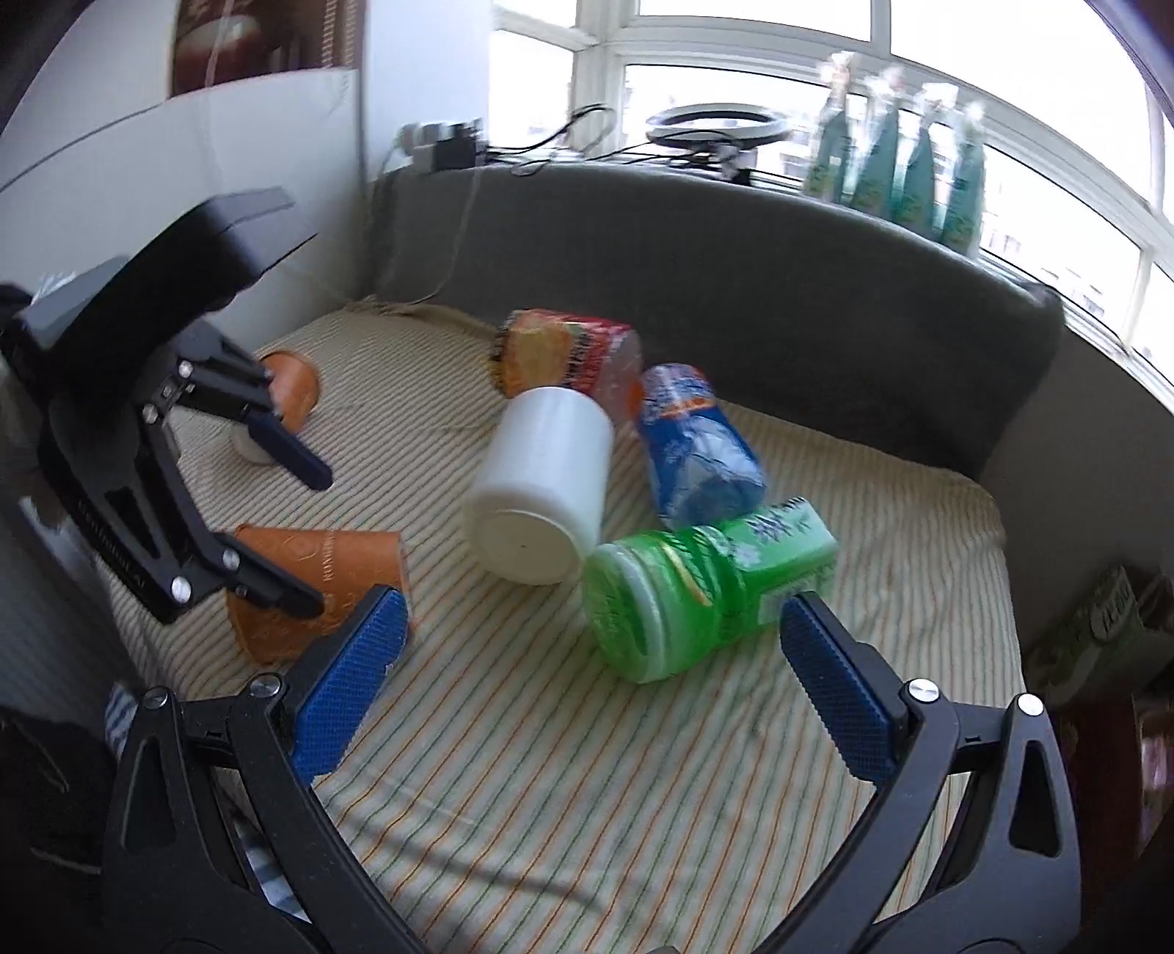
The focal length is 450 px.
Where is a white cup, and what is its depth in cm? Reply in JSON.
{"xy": [540, 485], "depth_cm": 21.1}
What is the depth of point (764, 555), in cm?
19.4
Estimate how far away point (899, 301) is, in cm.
31.2
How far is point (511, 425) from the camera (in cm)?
25.0
